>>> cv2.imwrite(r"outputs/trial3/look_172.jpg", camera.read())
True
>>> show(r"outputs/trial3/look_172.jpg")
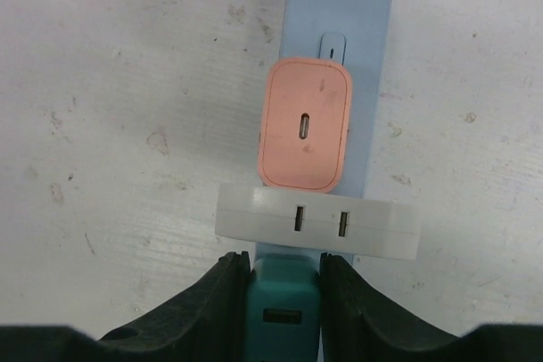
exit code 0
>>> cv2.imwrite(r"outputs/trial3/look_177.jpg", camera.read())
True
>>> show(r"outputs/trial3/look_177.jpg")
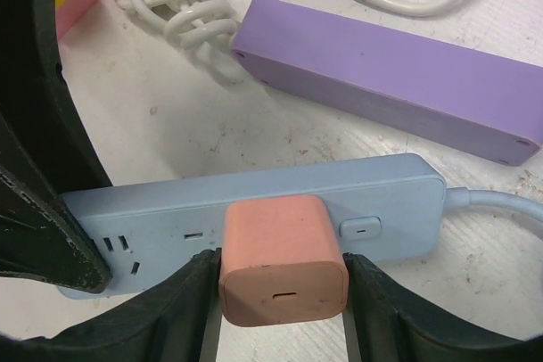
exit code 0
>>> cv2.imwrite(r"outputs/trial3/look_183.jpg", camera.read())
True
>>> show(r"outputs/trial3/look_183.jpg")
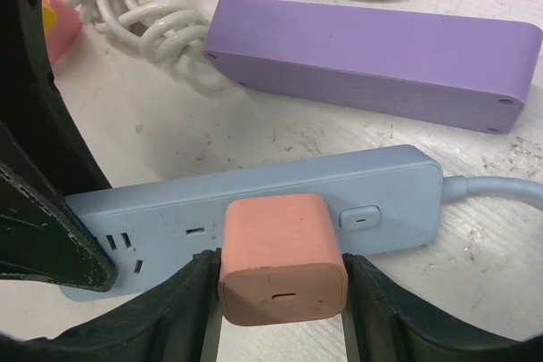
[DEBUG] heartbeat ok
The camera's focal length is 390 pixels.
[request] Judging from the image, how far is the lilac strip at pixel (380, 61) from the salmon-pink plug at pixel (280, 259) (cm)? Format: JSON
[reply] {"result_cm": 10.2}
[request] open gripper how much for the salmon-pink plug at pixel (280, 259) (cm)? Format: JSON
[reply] {"result_cm": 3.9}
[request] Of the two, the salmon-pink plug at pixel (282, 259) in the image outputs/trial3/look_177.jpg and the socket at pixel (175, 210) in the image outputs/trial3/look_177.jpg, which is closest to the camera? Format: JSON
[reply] {"result": "salmon-pink plug"}
